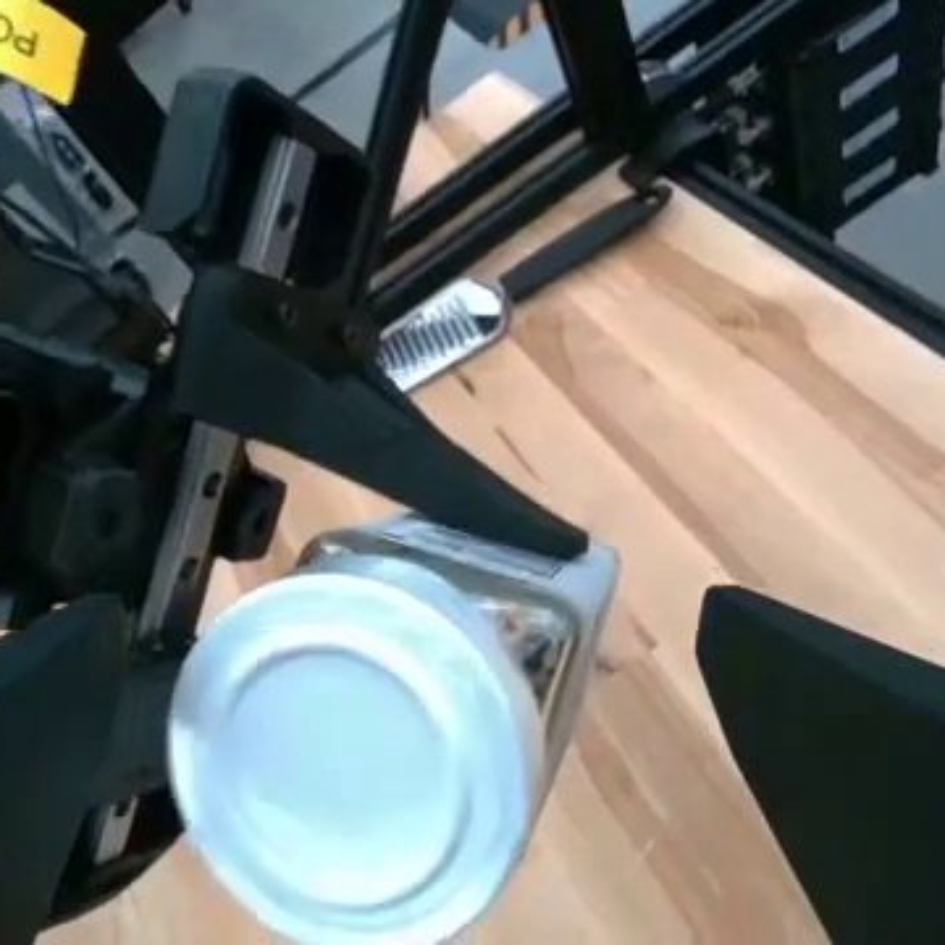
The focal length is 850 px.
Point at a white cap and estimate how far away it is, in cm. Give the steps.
Location: (355, 749)
Edges: (169, 750), (542, 750)
Span in pixels = 542 − 169 = 373 px
Real span ≈ 4.4 cm
Distance = focal length × real span ÷ span in pixels = 850 × 4.4 ÷ 373 = 10.0 cm
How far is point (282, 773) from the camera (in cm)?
9.8
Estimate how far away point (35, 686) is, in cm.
7.9
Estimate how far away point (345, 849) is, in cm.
9.6
